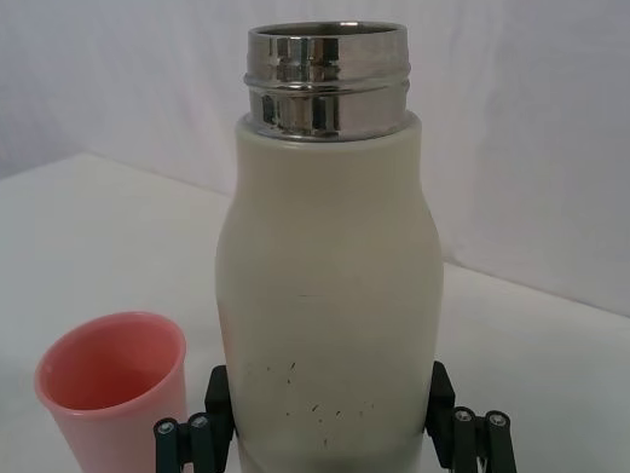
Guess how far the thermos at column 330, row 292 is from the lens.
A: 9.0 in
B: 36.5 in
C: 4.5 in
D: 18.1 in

C

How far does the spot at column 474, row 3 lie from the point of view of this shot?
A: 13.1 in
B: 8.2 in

A

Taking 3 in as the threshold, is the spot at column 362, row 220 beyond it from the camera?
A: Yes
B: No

A

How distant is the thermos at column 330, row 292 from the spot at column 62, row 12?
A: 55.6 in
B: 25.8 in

B

